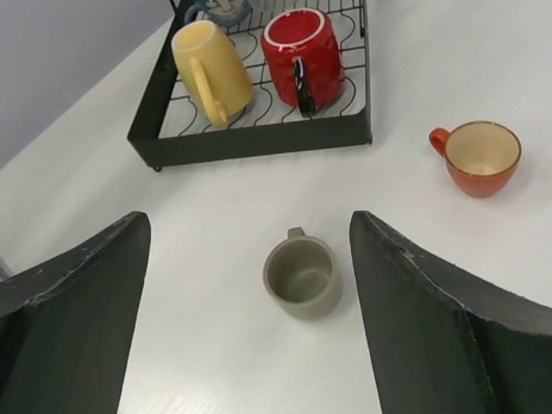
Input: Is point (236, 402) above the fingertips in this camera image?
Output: no
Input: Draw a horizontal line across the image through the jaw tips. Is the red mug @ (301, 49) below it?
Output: no
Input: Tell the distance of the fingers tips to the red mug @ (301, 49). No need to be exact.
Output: about 38 cm
